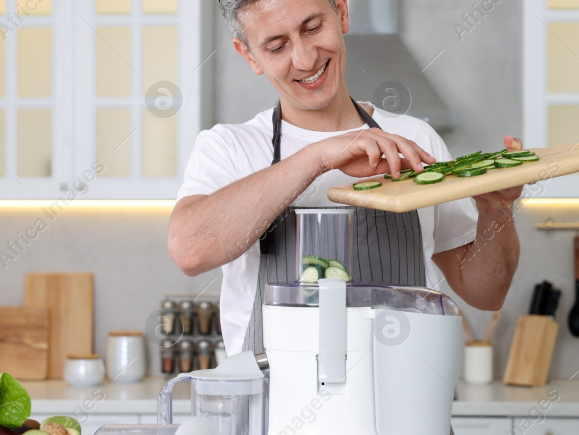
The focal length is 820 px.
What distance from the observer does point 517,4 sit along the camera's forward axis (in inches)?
117

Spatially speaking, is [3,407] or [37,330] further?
[37,330]

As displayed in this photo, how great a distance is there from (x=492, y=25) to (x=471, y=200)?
1.59 m

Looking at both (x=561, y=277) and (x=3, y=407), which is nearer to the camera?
(x=3, y=407)

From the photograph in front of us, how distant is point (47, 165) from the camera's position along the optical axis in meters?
2.69

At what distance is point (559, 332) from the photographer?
9.59 feet

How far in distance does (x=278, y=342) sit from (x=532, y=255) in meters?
2.04

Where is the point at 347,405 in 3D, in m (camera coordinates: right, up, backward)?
(0.08, -0.25, -1.09)

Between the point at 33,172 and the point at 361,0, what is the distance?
1243 mm

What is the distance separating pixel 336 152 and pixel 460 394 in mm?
1626

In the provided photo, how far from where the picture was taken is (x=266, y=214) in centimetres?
124

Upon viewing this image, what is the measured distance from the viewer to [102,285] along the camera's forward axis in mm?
3012

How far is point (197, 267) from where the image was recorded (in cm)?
132

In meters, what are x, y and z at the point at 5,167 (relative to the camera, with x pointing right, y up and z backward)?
(-0.93, 0.16, -2.68)

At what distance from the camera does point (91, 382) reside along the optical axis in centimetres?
271

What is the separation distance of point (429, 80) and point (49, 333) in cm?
164

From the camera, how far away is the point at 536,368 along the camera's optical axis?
2717 millimetres

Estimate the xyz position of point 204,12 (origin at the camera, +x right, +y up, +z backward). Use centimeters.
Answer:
(-28, 68, -270)

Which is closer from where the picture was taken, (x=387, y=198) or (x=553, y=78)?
(x=387, y=198)

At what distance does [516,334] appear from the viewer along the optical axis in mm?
2796

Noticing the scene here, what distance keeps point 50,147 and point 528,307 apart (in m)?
1.75
